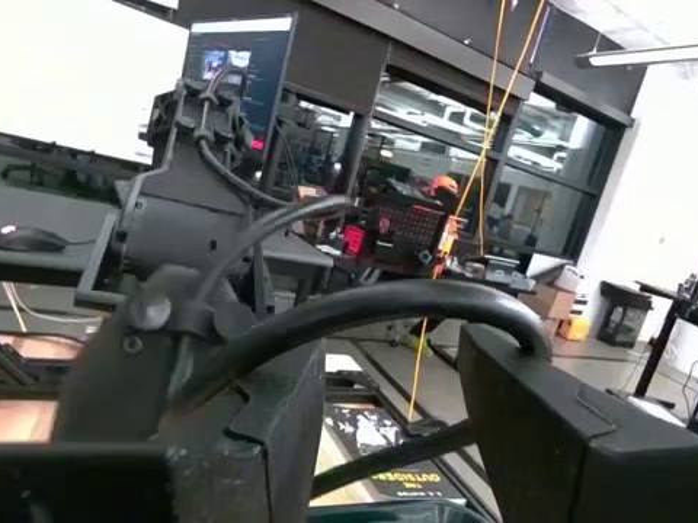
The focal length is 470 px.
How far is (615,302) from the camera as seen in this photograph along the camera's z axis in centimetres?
486.6

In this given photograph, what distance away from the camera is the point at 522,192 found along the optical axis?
484.9 cm

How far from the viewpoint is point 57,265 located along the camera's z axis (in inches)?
33.92

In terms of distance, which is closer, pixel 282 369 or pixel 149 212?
pixel 282 369

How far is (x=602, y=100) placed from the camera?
186.46 inches

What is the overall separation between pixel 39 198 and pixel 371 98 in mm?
2830

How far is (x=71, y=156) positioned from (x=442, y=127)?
2.794 metres

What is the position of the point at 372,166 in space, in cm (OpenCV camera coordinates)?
(19.9, -78.7, 390.6)

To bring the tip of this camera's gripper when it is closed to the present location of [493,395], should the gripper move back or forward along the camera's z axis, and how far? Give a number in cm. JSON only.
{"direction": "back", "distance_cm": 2.4}

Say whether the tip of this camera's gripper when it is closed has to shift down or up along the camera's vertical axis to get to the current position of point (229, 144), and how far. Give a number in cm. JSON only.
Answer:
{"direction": "up", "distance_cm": 10.5}

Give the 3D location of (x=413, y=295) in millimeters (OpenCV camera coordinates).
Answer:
(11, 6, 82)

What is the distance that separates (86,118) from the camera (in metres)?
2.666

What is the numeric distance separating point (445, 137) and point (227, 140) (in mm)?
3967

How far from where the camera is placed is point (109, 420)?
0.133 m

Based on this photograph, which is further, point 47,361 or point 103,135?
point 103,135

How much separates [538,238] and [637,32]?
215.5 cm

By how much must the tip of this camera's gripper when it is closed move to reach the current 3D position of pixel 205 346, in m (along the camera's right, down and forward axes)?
(-0.058, 0.009, 0.043)

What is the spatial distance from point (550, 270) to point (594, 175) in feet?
3.866

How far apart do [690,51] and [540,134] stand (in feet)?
5.222

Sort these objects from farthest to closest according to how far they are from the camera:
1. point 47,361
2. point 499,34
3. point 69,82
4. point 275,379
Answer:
1. point 499,34
2. point 69,82
3. point 47,361
4. point 275,379

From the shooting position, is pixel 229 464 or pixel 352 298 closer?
pixel 229 464

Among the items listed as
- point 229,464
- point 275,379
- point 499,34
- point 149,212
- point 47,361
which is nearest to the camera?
point 229,464

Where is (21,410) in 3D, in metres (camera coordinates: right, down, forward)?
(-0.384, 0.174, 0.551)

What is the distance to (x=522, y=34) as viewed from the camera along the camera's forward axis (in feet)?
13.669

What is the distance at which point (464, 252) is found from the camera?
3.008 m

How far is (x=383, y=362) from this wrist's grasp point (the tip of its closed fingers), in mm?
3132

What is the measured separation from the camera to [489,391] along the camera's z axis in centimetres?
8.7
